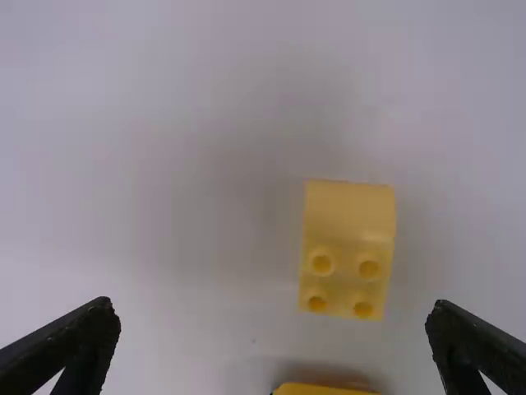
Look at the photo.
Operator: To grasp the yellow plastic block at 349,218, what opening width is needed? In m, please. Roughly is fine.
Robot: Around 0.03 meters
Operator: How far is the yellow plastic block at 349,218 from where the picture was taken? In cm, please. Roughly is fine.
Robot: Around 10 centimeters
